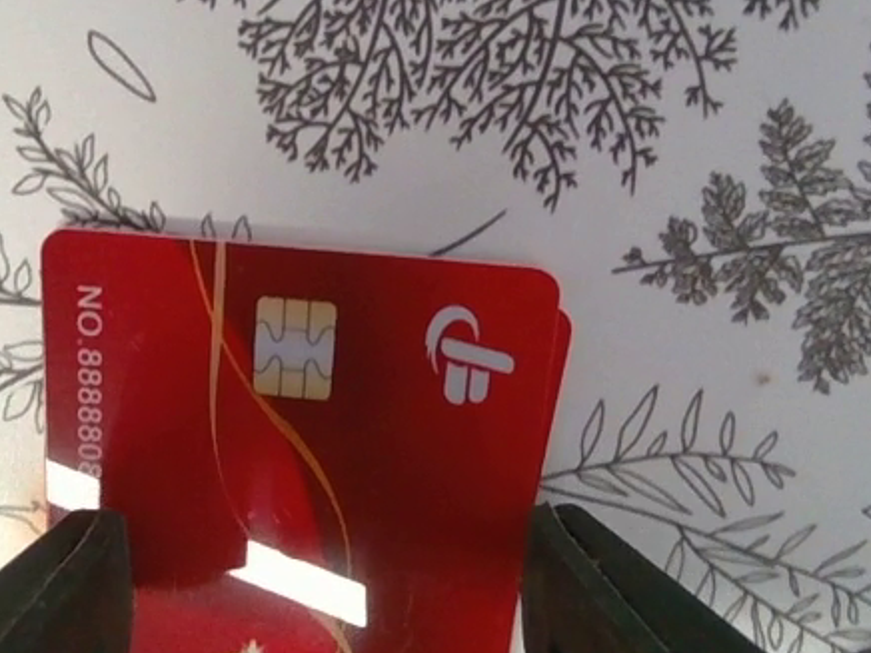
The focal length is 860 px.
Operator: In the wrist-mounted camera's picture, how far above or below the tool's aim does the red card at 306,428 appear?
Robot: Up: 0.013 m.
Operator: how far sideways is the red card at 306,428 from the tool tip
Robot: Left: 0.003 m.
